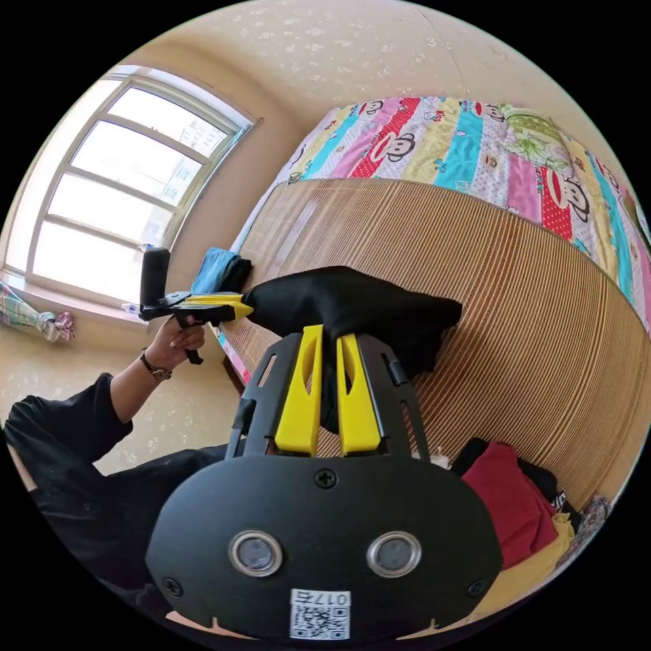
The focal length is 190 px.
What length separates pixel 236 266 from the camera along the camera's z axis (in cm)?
79.7

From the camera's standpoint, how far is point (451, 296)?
1.001ft

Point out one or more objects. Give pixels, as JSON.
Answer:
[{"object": "red garment", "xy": [508, 502]}, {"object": "pants", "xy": [352, 305]}, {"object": "window", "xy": [122, 176]}]

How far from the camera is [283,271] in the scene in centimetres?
64.3
